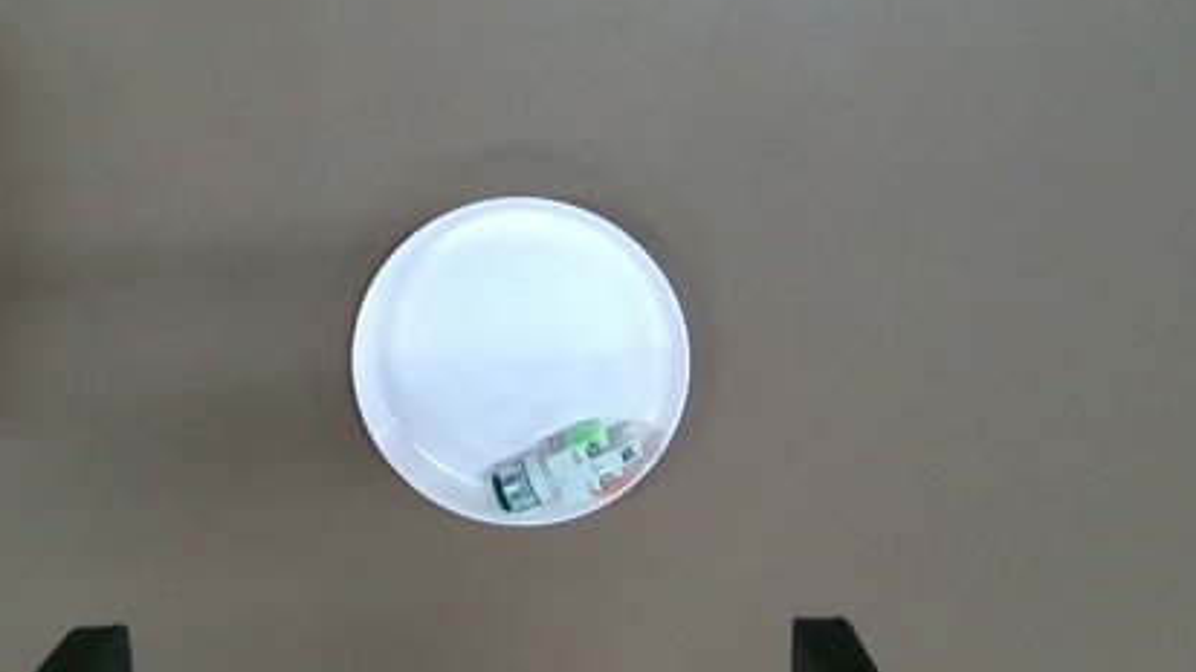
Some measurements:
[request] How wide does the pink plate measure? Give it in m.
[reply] roughly 0.186 metres
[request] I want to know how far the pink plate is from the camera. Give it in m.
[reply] roughly 0.622 metres
